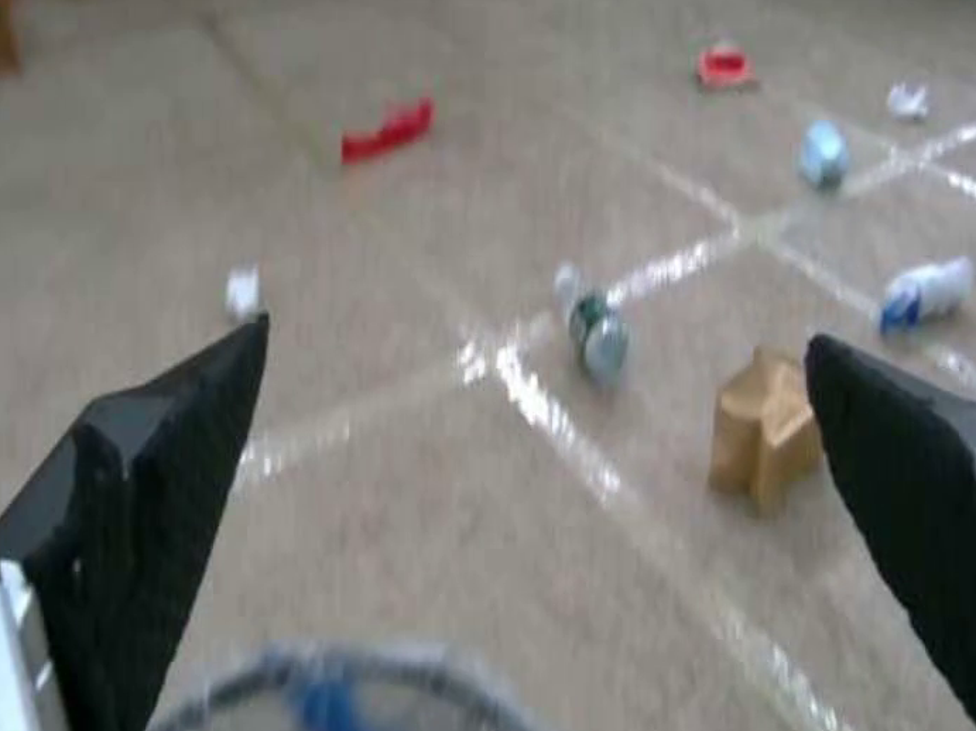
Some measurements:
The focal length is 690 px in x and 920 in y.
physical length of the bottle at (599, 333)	6.7 inches
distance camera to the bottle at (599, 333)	33.0 inches
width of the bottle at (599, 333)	2.5 inches
